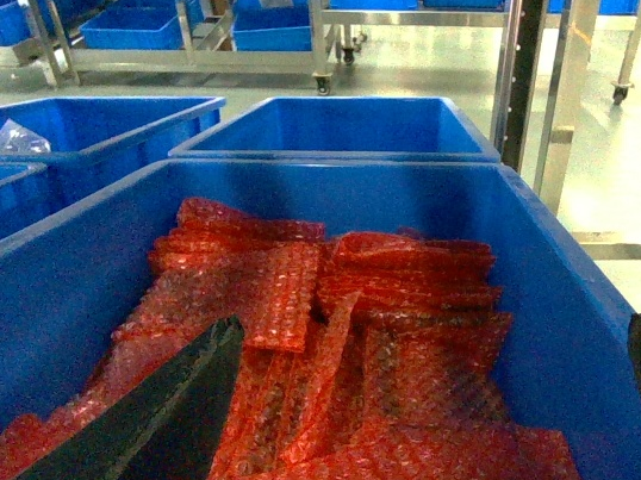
Question: I'd like the distance from the camera to the large blue bin seen at (75, 274). I need it in m. Number only.
Answer: 0.324

Question: I'm aiming for the large blue bin seen at (75, 274): left or right from here?
Answer: left

